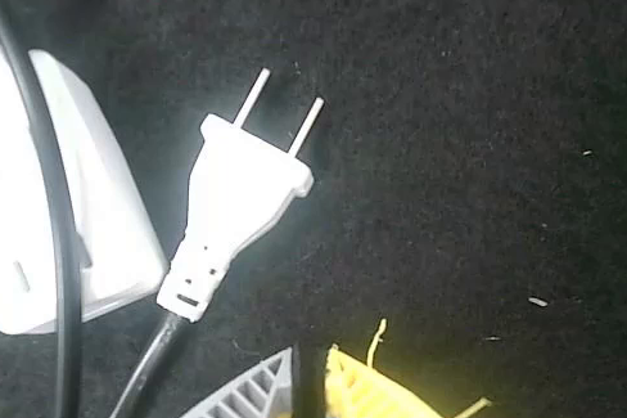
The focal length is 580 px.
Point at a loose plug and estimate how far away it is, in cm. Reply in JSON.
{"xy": [238, 197], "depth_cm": 12.7}
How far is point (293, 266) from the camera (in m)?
0.130
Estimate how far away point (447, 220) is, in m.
0.131
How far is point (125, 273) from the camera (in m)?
0.119
